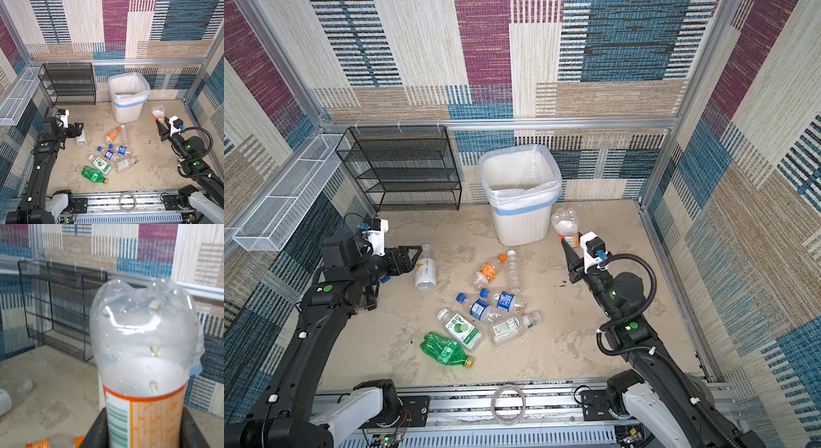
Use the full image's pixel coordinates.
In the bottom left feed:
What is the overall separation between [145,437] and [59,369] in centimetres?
71.8

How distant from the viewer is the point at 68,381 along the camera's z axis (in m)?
0.677

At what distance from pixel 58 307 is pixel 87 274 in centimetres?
26.6

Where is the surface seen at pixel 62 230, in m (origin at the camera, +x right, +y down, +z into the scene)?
(-0.195, -0.408, 0.720)

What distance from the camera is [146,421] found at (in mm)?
68

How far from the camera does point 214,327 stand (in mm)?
477

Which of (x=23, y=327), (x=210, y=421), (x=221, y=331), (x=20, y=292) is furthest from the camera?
(x=23, y=327)

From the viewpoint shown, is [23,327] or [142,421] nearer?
[142,421]

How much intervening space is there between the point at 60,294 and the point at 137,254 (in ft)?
1.365

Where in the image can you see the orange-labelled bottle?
(143, 337)

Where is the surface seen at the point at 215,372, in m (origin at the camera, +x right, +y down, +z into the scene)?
(0.343, 0.114, 0.507)

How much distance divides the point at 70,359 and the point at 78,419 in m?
0.336

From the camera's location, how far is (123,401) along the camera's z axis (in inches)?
2.77

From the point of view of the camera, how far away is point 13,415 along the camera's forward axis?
0.541 m

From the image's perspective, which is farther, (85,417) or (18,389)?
(18,389)

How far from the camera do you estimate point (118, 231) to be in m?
0.574

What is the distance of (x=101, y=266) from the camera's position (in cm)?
66.1

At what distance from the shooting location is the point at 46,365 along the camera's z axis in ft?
2.530
